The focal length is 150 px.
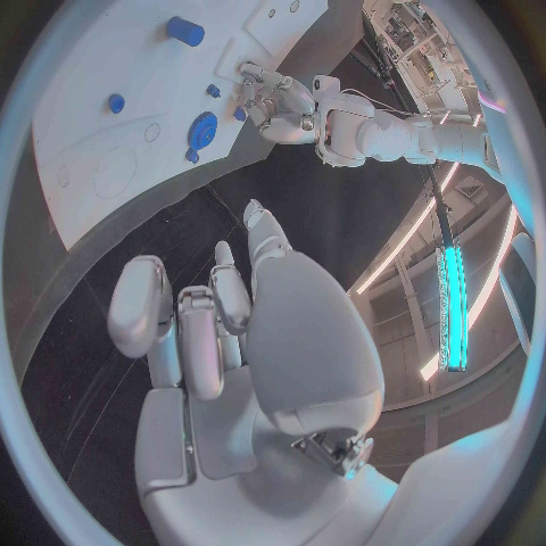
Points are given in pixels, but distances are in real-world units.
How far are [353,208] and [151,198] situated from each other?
49.04 inches

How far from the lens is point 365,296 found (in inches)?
105.46

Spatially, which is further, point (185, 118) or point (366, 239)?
point (366, 239)

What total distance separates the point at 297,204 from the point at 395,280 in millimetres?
2869

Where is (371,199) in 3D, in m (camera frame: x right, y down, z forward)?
(0.818, -0.461, 0.998)

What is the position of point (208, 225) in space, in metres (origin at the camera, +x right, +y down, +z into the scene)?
(-0.345, -0.219, 0.844)

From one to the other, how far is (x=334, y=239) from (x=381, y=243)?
0.450 m

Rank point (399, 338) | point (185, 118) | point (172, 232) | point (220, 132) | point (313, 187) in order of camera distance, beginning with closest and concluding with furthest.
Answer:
point (185, 118) < point (220, 132) < point (172, 232) < point (313, 187) < point (399, 338)

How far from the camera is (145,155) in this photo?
15.3 cm

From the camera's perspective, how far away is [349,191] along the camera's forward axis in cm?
101.0

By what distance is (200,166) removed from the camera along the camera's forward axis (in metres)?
0.320

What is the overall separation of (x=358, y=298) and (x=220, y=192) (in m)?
2.542

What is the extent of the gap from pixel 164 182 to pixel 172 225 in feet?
1.753

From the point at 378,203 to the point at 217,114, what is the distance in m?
1.265

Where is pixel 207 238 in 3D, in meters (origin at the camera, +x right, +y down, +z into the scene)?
(-0.346, -0.158, 0.836)

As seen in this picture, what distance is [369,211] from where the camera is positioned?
1036mm

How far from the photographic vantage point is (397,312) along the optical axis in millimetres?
2208

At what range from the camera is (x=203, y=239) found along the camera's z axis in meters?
0.816

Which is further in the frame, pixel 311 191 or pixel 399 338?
pixel 399 338

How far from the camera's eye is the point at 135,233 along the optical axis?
1.811 ft

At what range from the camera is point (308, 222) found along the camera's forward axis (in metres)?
1.150

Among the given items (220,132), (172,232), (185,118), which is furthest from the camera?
(172,232)

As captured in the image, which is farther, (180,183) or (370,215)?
(370,215)
